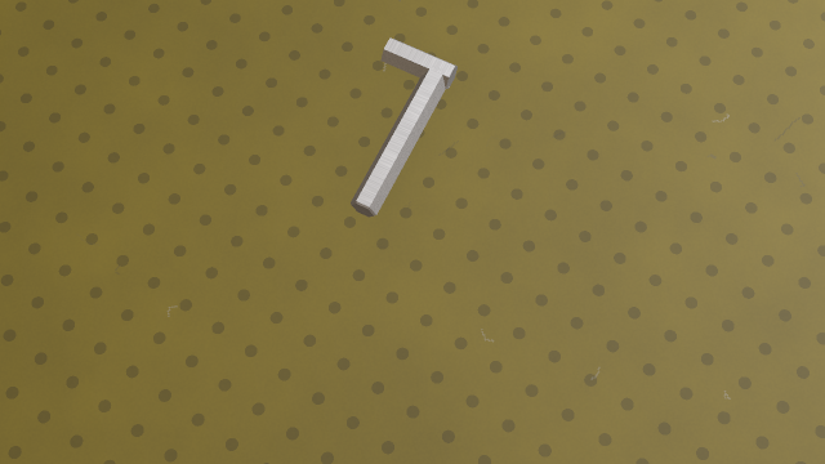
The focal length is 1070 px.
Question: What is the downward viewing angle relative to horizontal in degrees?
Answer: 69

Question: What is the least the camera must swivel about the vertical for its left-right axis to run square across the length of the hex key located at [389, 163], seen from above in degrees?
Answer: 28

